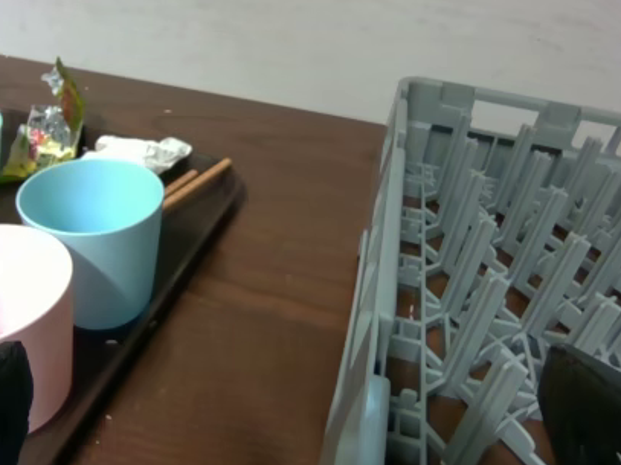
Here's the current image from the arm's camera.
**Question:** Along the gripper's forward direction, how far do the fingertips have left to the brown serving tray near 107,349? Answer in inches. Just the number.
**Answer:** 6.0

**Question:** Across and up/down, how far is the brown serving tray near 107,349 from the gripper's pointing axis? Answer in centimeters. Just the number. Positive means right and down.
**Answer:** (-10.7, 12.4)

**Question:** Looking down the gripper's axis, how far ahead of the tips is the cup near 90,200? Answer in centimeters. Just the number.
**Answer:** 20.8

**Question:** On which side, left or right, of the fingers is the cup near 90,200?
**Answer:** left

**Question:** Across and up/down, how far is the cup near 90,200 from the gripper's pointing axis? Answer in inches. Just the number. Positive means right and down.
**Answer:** (-5.0, 2.1)

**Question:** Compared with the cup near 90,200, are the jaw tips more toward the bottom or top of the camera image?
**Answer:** bottom

